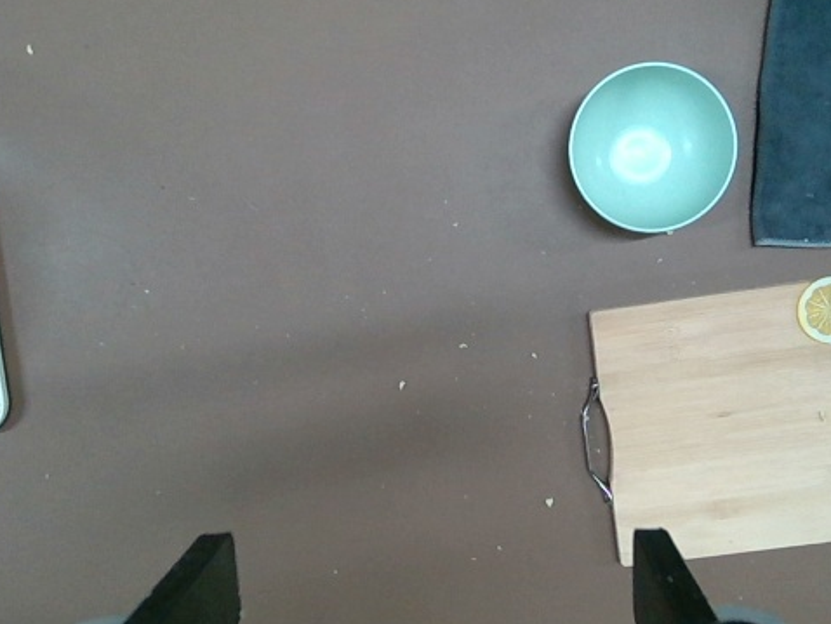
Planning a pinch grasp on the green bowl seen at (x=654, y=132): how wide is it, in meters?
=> 0.132 m
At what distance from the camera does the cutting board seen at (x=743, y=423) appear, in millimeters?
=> 592 mm
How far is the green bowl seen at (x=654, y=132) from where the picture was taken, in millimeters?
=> 569 mm
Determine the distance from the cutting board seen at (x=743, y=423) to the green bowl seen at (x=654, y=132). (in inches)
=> 10.5 in
